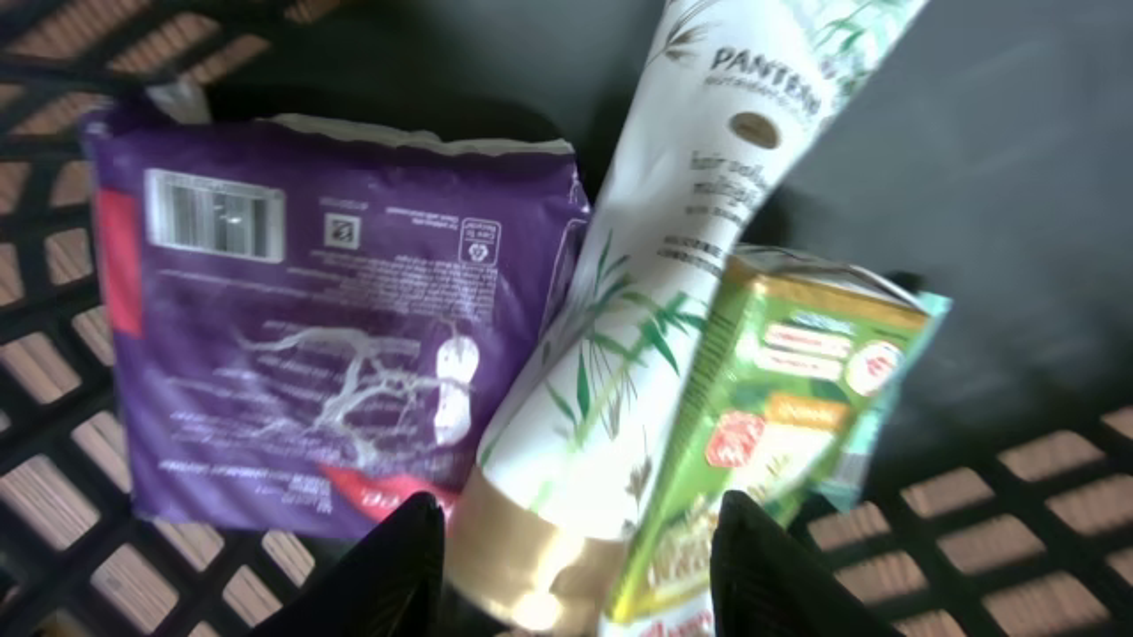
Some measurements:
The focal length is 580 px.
Which side of the flat purple packet at (337,319) needs a block so the green packet at (801,404) can't slide sideways into it, left or right, from the camera's view?
a: left
b: right
b
Using column numbers that increase to the right, is the column of the white bottle at (659,301) the smaller number compared with the flat purple packet at (337,319)?
a: yes
b: no
b
In a list sorted by increasing x-coordinate, would an object exactly at the image centre come before or after the green packet at (801,404)?
a: after
b: before
b
Reading the image line by line, starting at the top like a page of text, which of the green packet at (801,404) or the white bottle at (659,301) comes earlier?
a: the white bottle
b: the green packet
a
Which of the green packet at (801,404) or the white bottle at (659,301) has the larger y coordinate if y increases upward in the image?
a: the white bottle
b: the green packet
a
